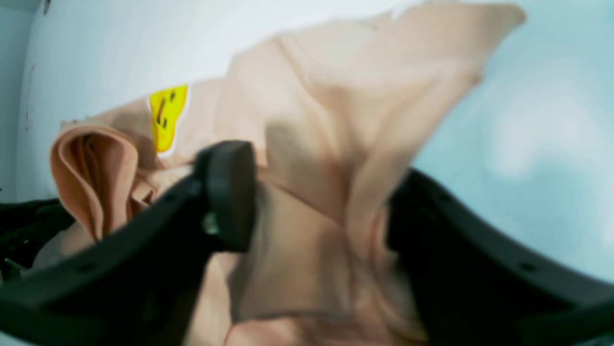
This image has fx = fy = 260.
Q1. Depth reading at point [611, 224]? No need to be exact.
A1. About 75 millimetres.

